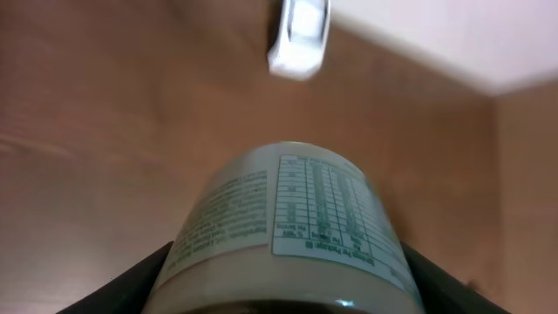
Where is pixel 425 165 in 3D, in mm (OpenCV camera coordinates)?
(382, 20, 747)

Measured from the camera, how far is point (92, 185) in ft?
1.233

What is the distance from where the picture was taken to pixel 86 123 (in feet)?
1.245

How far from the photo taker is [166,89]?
0.436 metres

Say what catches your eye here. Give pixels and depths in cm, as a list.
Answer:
- white scanner [299, 34]: 48.3 cm
- labelled jar [292, 209]: 6.9 cm

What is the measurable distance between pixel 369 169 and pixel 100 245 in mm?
522

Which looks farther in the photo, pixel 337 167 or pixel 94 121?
pixel 94 121

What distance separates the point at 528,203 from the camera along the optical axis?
0.832 meters

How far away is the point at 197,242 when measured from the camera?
0.226 ft

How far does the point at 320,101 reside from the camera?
590 millimetres

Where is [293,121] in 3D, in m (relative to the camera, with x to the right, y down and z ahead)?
(0.024, -0.070, 0.550)

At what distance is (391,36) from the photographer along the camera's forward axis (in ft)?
2.105

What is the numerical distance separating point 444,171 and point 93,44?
0.845m

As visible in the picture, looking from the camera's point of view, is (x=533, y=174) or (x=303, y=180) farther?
(x=533, y=174)

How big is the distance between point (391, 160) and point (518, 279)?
59.0cm

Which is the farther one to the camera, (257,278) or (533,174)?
(533,174)

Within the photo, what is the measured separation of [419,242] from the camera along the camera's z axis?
69.9cm

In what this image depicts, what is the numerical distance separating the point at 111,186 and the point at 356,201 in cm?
39.9
